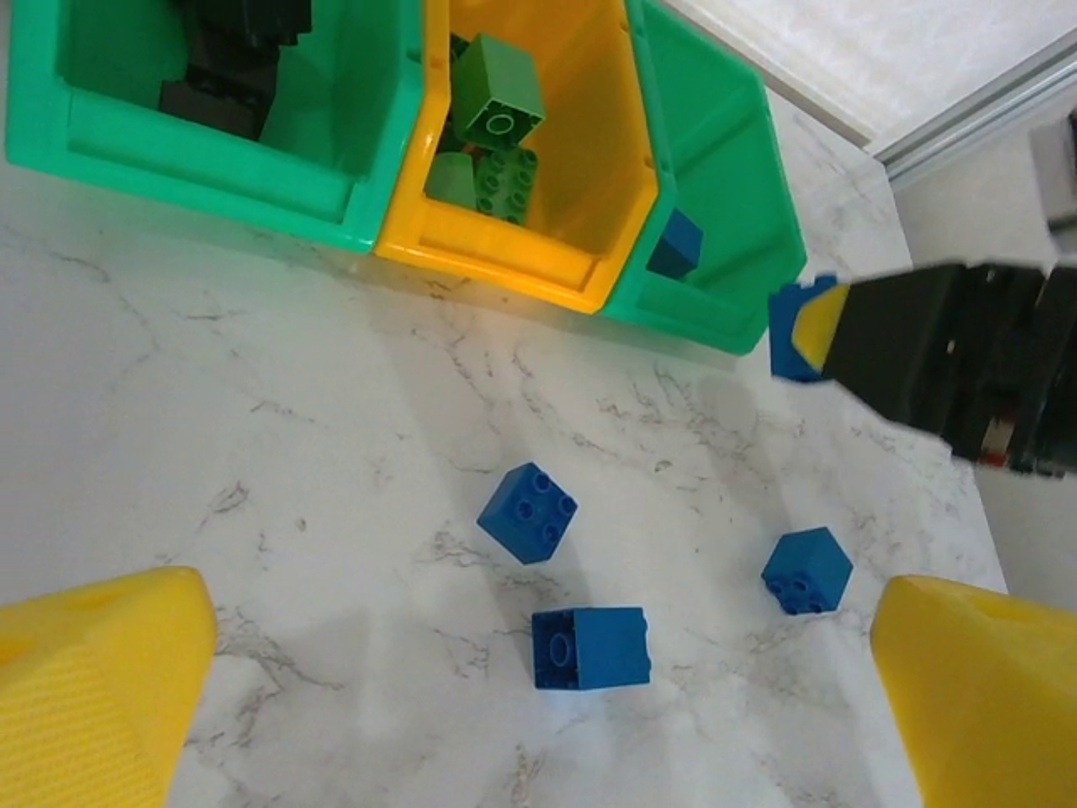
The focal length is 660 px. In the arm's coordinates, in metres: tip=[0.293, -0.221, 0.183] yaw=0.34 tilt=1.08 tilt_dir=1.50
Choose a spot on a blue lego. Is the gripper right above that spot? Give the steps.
Blue lego: pixel (589, 648)
Spot straight below the gripper: (243, 653)
Error right in the image ~ 0.124 m
Error up in the image ~ 0.006 m
Image right, in the arm's axes = (cos(yaw), sin(yaw)) = (cos(0.34), sin(0.34)) = (0.943, 0.333)
Image up, in the arm's axes = (-sin(yaw), cos(yaw)) = (-0.333, 0.943)
Move = error right * image right + error up * image up = 0.124 * (0.943, 0.333) + 0.006 * (-0.333, 0.943) = (0.115, 0.047) m
Target = tip + move = (0.293, -0.221) + (0.115, 0.047) = (0.408, -0.174) m
Length of the move = sqrt(0.115**2 + 0.047**2) = 0.124 m
Lined up (within 0.02 m)? 0.124 >= 0.02, so no
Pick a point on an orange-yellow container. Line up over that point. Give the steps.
Orange-yellow container: pixel (596, 184)
Spot straight below the gripper: (243, 653)
Error right in the image ~ 0.117 m
Error up in the image ~ 0.228 m
Image right, in the arm's axes = (cos(yaw), sin(yaw)) = (cos(0.34), sin(0.34)) = (0.943, 0.333)
Image up, in the arm's axes = (-sin(yaw), cos(yaw)) = (-0.333, 0.943)
Move = error right * image right + error up * image up = 0.117 * (0.943, 0.333) + 0.228 * (-0.333, 0.943) = (0.034, 0.254) m
Target = tip + move = (0.293, -0.221) + (0.034, 0.254) = (0.327, 0.033) m
Length of the move = sqrt(0.034**2 + 0.254**2) = 0.256 m
Lined up to begin with (within 0.02 m)? 0.256 >= 0.02, so no
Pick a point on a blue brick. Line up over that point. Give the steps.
Blue brick: pixel (810, 568)
Spot straight below the gripper: (243, 653)
Error right in the image ~ 0.282 m
Error up in the image ~ 0.055 m
Image right, in the arm's axes = (cos(yaw), sin(yaw)) = (cos(0.34), sin(0.34)) = (0.943, 0.333)
Image up, in the arm's axes = (-sin(yaw), cos(yaw)) = (-0.333, 0.943)
Move = error right * image right + error up * image up = 0.282 * (0.943, 0.333) + 0.055 * (-0.333, 0.943) = (0.248, 0.146) m
Target = tip + move = (0.293, -0.221) + (0.248, 0.146) = (0.541, -0.075) m
Length of the move = sqrt(0.248**2 + 0.146**2) = 0.288 m
Lined up to begin with (within 0.02 m)? 0.288 >= 0.02, so no
